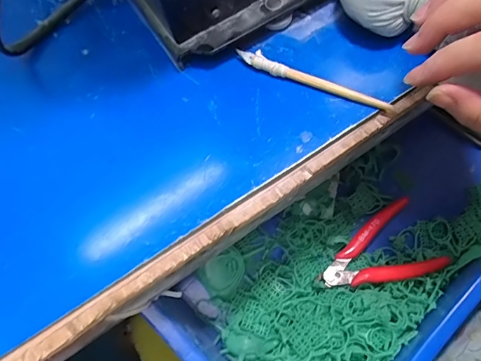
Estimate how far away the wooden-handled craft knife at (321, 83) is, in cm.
26.9
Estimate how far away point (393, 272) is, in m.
0.36
